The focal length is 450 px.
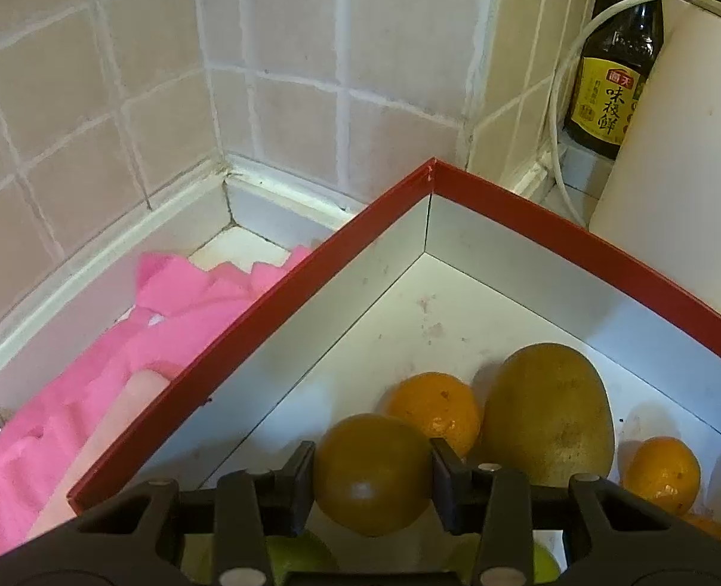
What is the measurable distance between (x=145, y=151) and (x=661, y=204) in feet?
1.13

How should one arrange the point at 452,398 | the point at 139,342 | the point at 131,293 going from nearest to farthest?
the point at 452,398
the point at 139,342
the point at 131,293

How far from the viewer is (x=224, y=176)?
32.7 centimetres

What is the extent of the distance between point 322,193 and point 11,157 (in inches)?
7.92

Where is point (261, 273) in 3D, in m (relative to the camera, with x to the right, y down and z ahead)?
(-0.059, -0.013, 0.263)

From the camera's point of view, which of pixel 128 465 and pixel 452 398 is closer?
pixel 128 465

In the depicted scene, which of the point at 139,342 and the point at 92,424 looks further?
the point at 139,342

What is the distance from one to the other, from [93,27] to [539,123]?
311 millimetres

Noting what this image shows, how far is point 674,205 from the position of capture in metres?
0.24

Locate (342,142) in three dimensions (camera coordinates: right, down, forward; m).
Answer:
(-0.011, -0.090, 0.256)

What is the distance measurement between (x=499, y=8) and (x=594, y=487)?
0.613 ft

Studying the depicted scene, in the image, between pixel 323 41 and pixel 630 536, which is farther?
pixel 323 41

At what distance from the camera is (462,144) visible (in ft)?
0.69

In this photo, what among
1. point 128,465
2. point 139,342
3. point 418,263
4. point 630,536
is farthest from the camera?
point 418,263

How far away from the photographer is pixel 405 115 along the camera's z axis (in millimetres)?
220

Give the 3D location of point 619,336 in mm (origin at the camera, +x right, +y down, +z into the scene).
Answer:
(134, 19, 202)

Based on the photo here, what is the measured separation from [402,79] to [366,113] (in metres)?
0.03

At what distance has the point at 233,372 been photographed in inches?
6.44

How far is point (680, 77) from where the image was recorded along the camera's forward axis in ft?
0.66

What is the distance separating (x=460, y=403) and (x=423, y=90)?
5.89 inches

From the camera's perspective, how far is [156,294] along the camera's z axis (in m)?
0.28

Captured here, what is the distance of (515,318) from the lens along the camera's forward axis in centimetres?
23.3

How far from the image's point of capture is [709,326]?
0.523ft
